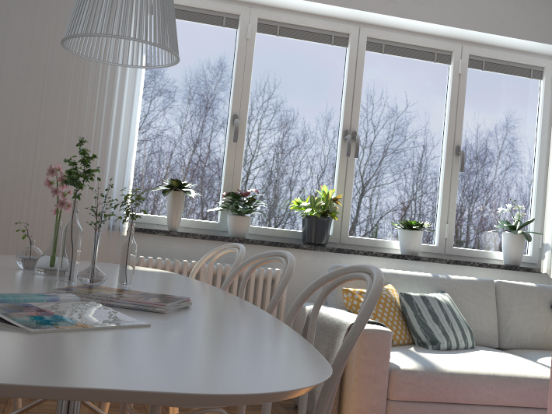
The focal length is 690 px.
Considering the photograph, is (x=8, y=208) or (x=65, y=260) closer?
(x=65, y=260)

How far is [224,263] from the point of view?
401cm

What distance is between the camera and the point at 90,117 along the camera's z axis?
3.84 metres

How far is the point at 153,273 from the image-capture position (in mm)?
2643

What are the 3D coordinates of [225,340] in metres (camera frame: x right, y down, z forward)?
(-0.09, 0.23, 1.20)

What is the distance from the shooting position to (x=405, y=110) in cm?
475

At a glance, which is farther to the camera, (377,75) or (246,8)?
(377,75)

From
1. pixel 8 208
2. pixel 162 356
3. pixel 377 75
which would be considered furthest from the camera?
pixel 377 75

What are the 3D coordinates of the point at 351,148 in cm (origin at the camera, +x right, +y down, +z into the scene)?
(49, -39, 460)

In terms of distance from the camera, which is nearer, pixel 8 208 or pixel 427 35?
pixel 8 208

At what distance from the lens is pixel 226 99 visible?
174 inches

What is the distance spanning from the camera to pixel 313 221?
4294 millimetres

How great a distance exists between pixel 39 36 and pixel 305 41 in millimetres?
1723

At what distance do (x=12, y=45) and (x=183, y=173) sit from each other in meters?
1.26

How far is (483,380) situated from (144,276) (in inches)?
69.6

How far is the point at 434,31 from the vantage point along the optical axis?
470cm

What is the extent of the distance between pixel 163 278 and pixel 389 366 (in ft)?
4.12

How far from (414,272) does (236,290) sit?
3.48ft

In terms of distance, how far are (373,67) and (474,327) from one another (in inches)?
71.3

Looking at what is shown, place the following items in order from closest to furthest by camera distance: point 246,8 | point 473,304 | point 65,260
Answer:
1. point 65,260
2. point 473,304
3. point 246,8

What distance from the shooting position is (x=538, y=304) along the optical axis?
428cm

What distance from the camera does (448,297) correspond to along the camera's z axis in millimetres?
3976

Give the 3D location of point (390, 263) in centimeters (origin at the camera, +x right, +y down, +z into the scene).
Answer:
(72, 36, 443)
